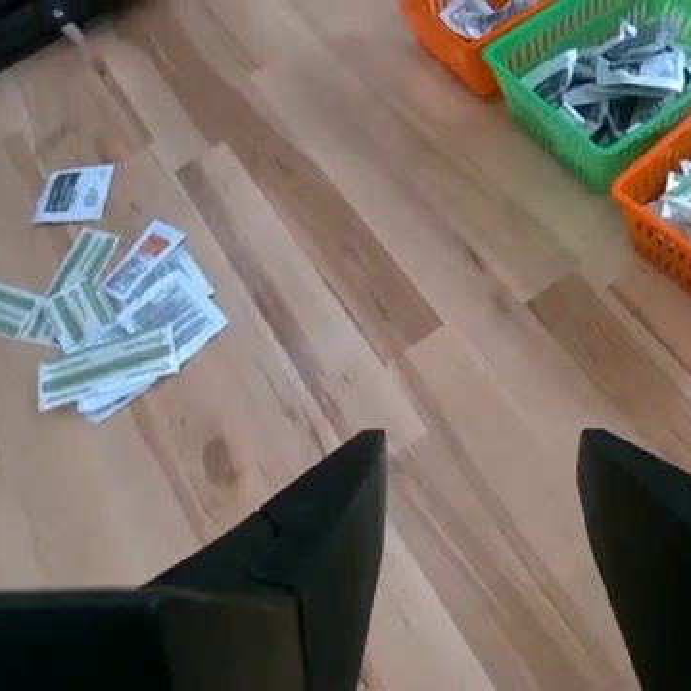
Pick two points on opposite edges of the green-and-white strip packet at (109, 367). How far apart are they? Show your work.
Real size ~ 9.0 cm
Opposite edges: (39, 385), (173, 351)
Apparent size = sqrt((173 - 39)**2 + (385 - 351)**2) = 138 px
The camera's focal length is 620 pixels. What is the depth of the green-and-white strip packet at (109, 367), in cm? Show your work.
Distance = focal length * real size / apparent size = 620 * 9.0 / 138 = 40.4 cm
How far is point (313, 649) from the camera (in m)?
0.06
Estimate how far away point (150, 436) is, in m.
0.37
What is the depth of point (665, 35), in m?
0.38
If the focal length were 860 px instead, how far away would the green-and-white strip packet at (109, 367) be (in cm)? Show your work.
Distance = focal length * real size / apparent size = 860 * 9.0 / 138 = 56.1 cm
